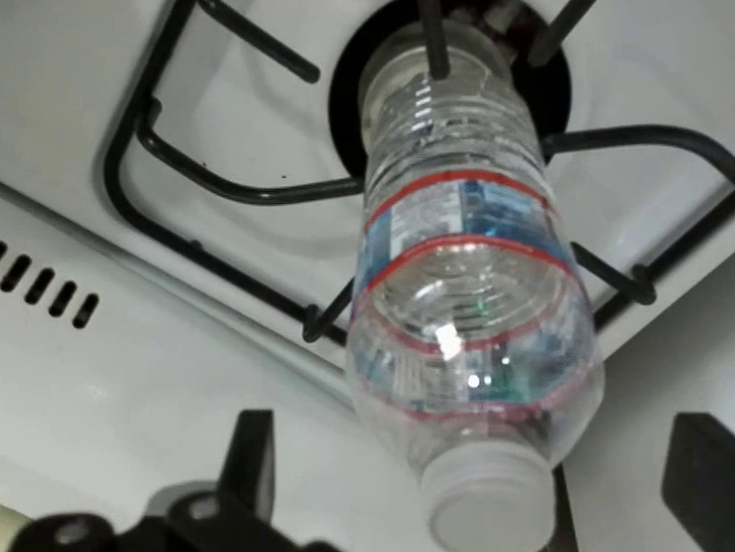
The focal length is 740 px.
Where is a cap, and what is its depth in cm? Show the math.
Pixel: (486, 481)
Edges: (425, 502), (554, 502)
Span in pixels = 554 − 425 = 129 px
Physical span ≈ 2.6 cm
Depth = focal length × physical span ÷ span in pixels = 740 × 2.6 ÷ 129 = 14.9 cm
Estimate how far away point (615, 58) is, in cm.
29.2
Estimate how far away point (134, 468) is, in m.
0.308
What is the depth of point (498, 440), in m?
0.155
